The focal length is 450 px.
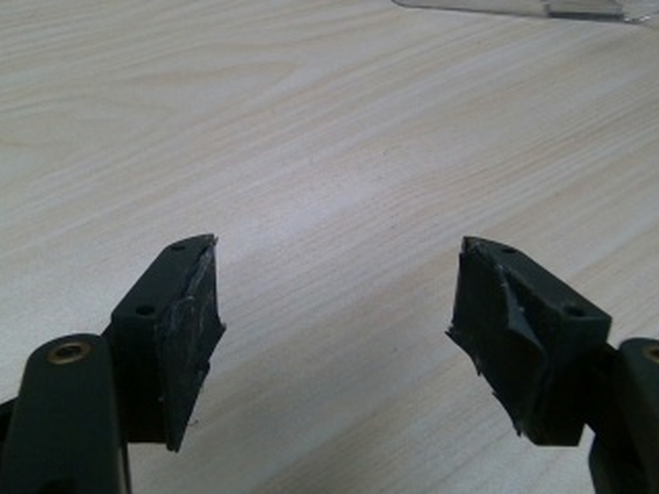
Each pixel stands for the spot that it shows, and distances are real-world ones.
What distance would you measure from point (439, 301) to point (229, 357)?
65 millimetres

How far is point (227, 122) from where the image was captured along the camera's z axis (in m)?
0.167

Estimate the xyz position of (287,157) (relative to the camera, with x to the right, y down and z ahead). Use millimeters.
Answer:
(-16, -33, 162)

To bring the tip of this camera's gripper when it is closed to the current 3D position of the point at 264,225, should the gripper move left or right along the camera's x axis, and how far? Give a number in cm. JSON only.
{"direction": "left", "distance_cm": 2.4}

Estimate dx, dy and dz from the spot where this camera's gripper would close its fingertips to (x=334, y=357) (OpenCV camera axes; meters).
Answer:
(-0.001, 0.023, 0.011)

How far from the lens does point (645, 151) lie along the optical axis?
192 millimetres

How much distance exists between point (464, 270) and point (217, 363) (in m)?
0.068

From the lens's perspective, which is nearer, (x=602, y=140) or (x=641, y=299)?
(x=641, y=299)

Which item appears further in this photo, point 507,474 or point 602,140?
point 602,140

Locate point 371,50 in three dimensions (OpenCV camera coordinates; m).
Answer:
(0.019, -0.089, 0.204)

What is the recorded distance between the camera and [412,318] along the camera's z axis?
0.135 meters

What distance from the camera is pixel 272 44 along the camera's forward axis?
0.646 feet

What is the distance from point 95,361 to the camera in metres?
0.061

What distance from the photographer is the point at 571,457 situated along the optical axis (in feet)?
0.391

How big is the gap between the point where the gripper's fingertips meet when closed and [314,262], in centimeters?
2.8

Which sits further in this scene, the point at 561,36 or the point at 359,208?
the point at 561,36

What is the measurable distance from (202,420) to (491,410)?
7.7 centimetres

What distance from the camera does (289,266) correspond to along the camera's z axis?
138mm

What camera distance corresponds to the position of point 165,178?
5.89 inches

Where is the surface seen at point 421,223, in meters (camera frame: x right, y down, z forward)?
(0.031, -0.008, 0.155)

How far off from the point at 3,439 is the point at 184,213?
94mm

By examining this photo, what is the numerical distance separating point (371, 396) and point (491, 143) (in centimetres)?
11.4

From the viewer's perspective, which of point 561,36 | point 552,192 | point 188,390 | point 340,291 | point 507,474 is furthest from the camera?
point 561,36

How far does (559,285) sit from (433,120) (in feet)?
0.388

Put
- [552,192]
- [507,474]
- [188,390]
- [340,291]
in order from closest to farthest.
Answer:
1. [188,390]
2. [507,474]
3. [340,291]
4. [552,192]

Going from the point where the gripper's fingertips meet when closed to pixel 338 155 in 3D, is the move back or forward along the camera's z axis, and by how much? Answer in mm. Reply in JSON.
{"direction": "forward", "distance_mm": 52}

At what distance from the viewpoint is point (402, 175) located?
0.542 feet
